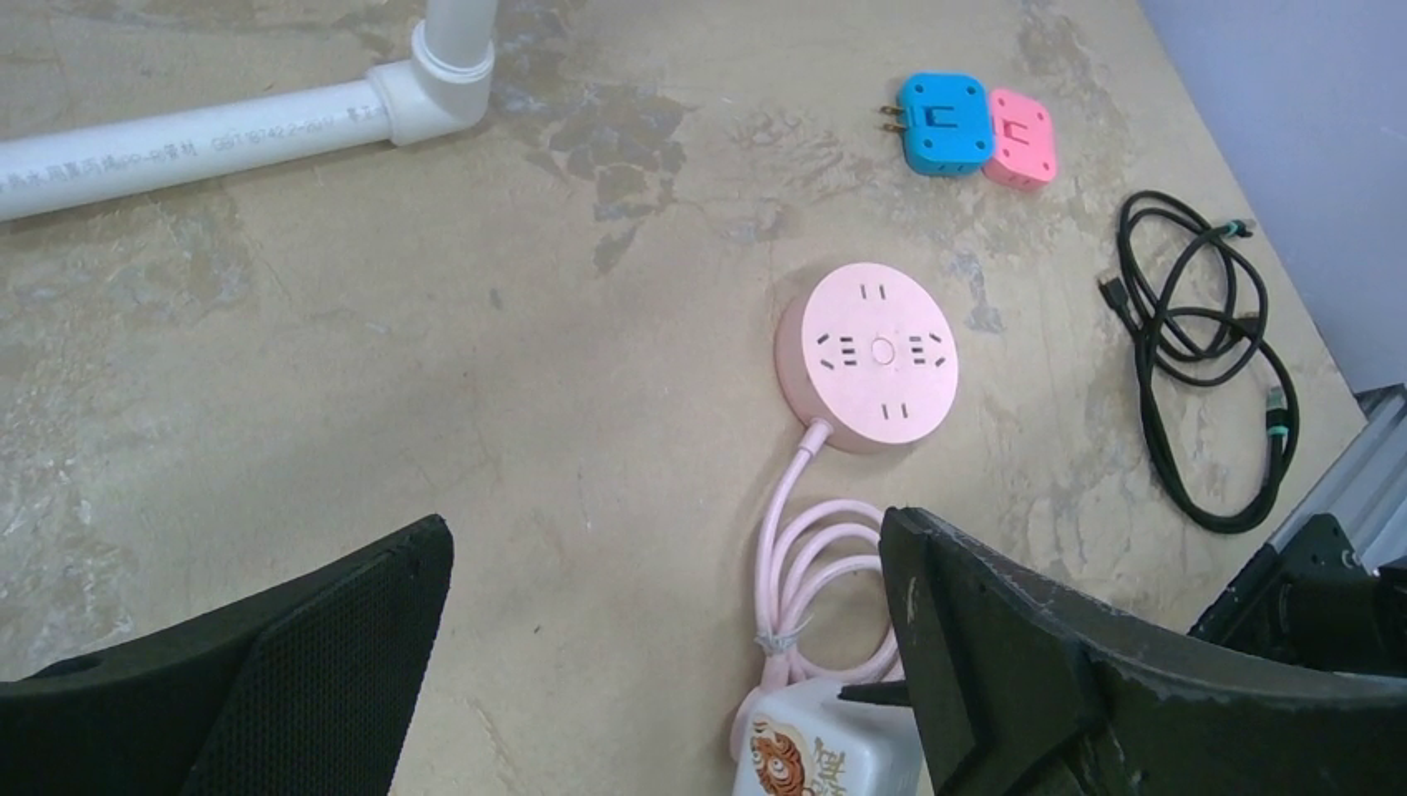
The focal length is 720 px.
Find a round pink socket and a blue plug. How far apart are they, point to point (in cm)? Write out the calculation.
Round pink socket: pixel (866, 352), depth ≈ 37.6 cm
Blue plug: pixel (944, 116), depth ≈ 45.2 cm
Offset across the image ≈ 17.0 cm
Depth offset = 45.2 - 37.6 = 7.6 cm
Straight-line distance = sqrt(offset across the image^2 + depth offset^2) = sqrt(17.0^2 + 7.6^2) = 18.6 cm
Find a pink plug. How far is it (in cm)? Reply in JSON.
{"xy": [1022, 165], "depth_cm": 47.9}
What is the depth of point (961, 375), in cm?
43.5
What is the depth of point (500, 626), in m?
0.30
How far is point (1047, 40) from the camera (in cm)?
54.9
